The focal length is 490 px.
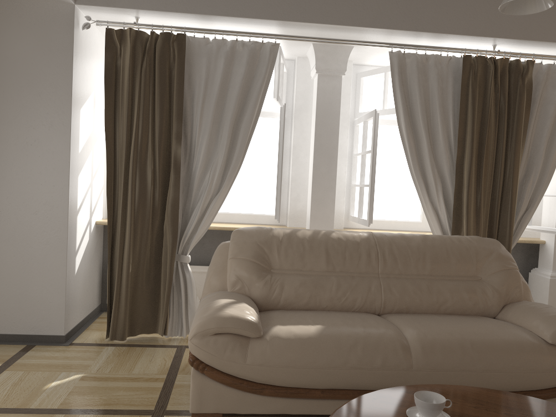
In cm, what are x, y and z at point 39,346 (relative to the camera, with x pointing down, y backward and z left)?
(93, -332, 161)

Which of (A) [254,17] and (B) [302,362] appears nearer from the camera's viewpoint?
(B) [302,362]

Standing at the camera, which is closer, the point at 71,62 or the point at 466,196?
the point at 71,62

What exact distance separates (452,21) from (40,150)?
2.99 metres

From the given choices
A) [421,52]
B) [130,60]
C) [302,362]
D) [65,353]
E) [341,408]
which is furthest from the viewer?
[421,52]

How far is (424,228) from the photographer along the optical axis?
4.59 meters

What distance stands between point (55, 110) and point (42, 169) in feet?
1.34

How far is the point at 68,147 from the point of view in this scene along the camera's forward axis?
10.9 ft

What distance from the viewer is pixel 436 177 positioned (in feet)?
12.2

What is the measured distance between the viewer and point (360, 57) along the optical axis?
424 centimetres

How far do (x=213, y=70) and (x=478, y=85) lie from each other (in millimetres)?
1958

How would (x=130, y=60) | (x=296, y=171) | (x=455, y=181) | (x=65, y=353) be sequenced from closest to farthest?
(x=65, y=353)
(x=130, y=60)
(x=455, y=181)
(x=296, y=171)

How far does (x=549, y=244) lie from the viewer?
4.27m

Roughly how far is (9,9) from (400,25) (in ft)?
8.69

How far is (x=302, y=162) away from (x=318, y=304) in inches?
71.6

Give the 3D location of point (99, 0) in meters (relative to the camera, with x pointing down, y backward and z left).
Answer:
(-1.39, -3.29, 1.20)

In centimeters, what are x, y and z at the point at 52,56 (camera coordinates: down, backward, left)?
(-102, -329, 150)

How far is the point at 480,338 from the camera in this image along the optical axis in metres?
2.43

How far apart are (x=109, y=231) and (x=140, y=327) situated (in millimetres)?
740

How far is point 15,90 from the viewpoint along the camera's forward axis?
328cm

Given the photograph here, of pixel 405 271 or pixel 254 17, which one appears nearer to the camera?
pixel 405 271

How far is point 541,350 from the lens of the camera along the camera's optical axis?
7.90 feet

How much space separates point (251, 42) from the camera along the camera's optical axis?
11.7 feet
